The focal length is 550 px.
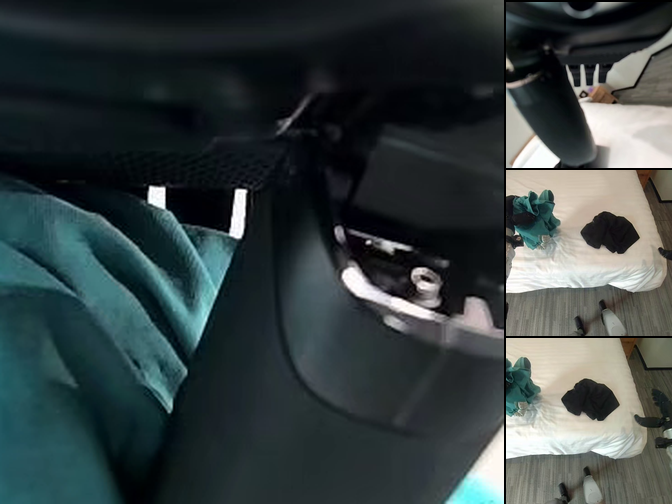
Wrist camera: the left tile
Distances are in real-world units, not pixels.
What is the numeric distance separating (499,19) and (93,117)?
0.041 metres

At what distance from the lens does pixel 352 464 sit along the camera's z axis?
0.067 meters

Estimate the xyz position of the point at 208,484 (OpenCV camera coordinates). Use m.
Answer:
(-0.006, 0.032, 0.074)

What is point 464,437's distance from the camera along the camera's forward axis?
66 millimetres

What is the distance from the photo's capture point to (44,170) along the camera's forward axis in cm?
8.1

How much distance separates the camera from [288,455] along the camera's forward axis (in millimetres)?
67

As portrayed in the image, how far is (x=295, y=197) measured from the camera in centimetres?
6.4

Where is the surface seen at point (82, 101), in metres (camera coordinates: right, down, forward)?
(-0.019, -0.017, 0.059)

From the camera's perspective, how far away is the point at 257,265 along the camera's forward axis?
6.7cm

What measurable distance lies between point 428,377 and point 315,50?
35 mm

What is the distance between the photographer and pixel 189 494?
77 mm

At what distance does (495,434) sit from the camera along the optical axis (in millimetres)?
69

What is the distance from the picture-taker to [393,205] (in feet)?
0.210

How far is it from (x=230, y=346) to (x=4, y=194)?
4.2 cm

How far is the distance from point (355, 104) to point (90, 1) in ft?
0.100

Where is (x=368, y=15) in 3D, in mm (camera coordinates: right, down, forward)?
(10, -20, 51)
